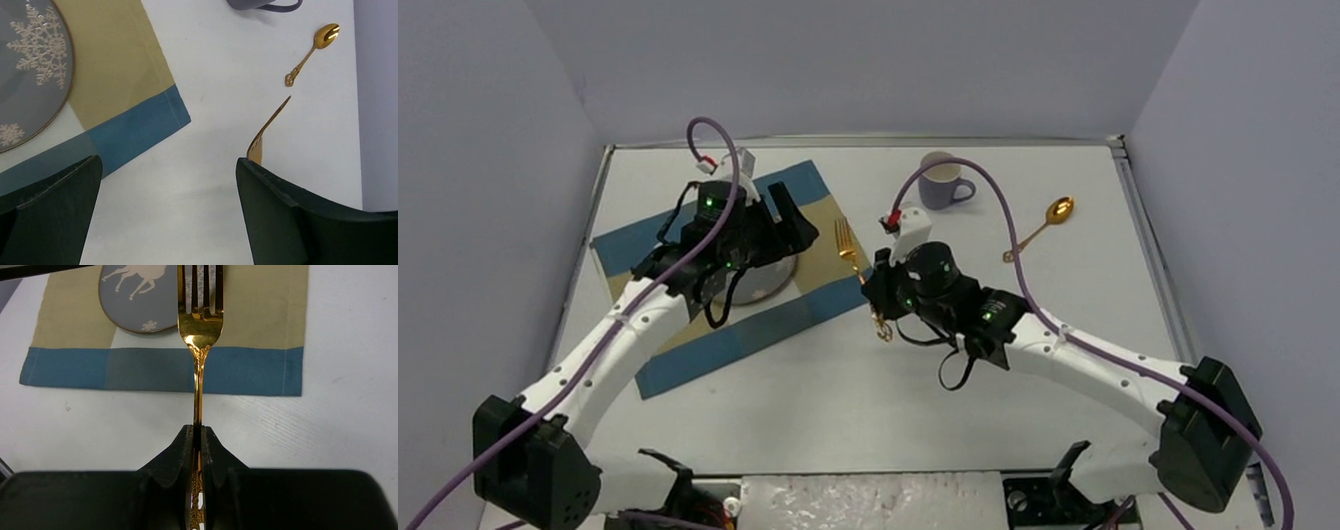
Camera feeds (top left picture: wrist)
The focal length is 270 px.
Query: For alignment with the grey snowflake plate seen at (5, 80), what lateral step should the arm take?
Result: 17.8cm to the left
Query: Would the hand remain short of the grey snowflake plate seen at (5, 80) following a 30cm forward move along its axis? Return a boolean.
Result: false
